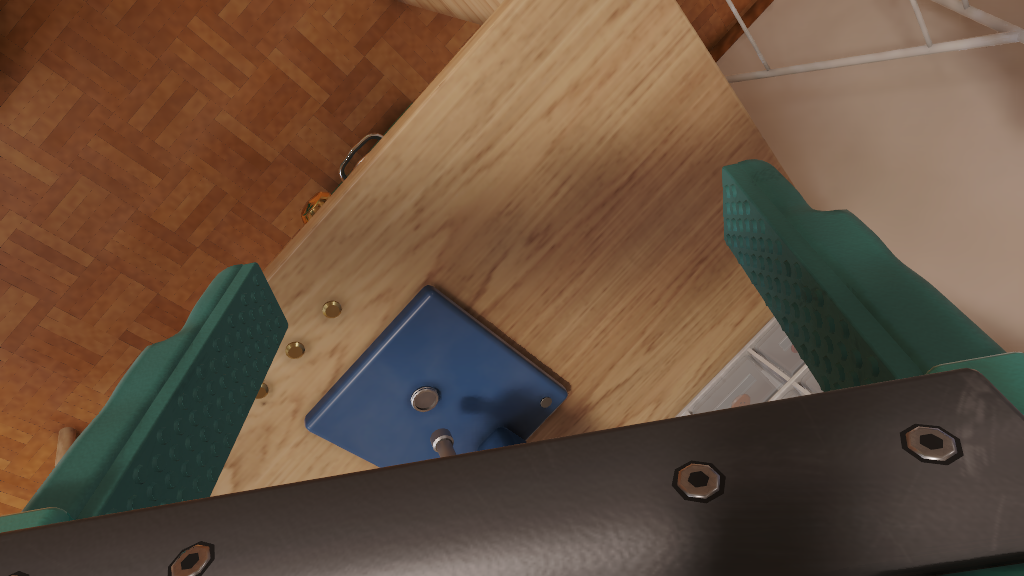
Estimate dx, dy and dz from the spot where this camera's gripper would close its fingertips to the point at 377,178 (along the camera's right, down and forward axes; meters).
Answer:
(-0.096, -0.073, 0.319)

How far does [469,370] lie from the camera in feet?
1.81

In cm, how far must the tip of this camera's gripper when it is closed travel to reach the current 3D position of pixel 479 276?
38.6

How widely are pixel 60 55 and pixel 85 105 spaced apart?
0.262 ft

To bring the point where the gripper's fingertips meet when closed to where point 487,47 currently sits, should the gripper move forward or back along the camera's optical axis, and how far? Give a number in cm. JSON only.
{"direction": "forward", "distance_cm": 30.7}

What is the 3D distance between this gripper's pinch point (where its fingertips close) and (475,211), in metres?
0.36

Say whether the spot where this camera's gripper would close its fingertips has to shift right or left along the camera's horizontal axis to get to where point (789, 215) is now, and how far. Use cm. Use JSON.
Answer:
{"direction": "right", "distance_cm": 5.7}

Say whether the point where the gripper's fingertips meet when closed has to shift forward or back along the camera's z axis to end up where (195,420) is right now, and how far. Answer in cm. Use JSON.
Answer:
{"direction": "back", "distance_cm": 3.7}

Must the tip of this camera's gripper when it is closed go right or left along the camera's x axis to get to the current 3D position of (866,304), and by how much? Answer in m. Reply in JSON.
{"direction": "right", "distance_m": 0.057}

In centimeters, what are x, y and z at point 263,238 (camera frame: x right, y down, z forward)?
(-48.7, -9.7, 123.2)

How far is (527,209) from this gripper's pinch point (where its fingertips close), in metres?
0.38

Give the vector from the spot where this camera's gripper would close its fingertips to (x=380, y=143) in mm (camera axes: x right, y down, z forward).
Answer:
(-94, -100, 321)

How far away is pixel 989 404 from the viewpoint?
0.06 m

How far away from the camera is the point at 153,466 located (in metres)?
0.10

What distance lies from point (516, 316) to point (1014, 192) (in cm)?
66.9

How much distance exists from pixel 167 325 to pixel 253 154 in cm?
38.6

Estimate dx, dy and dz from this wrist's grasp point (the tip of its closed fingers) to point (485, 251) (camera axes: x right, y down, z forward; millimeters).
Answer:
(-17, -22, 377)

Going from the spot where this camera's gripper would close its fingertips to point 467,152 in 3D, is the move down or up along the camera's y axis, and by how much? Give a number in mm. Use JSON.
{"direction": "up", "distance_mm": 96}

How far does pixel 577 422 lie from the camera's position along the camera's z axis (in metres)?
0.65

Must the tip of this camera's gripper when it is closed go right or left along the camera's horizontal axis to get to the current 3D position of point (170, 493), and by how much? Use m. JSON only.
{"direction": "left", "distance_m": 0.053}
